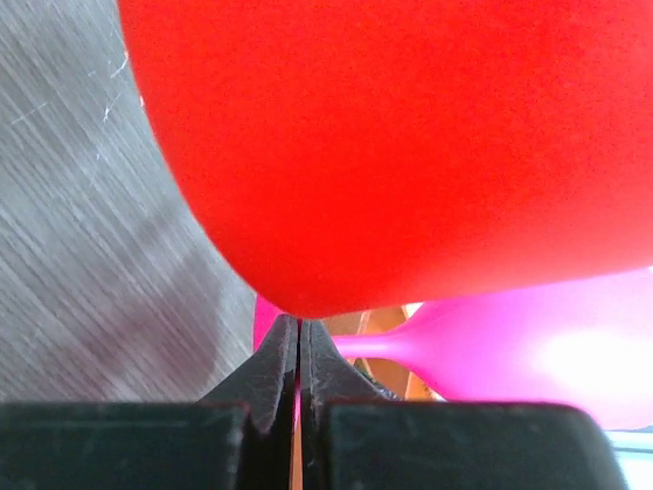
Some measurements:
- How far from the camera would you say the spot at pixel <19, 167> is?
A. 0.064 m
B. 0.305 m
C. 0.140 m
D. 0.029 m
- C
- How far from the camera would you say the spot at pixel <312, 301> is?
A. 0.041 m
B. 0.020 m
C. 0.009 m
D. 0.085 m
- D
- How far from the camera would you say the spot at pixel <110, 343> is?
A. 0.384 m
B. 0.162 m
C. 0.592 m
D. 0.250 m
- B
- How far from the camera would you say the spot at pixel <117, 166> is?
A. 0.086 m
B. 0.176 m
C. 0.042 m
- B
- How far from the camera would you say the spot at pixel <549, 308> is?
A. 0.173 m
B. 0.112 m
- A
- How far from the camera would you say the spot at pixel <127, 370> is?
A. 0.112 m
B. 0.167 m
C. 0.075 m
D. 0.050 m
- B
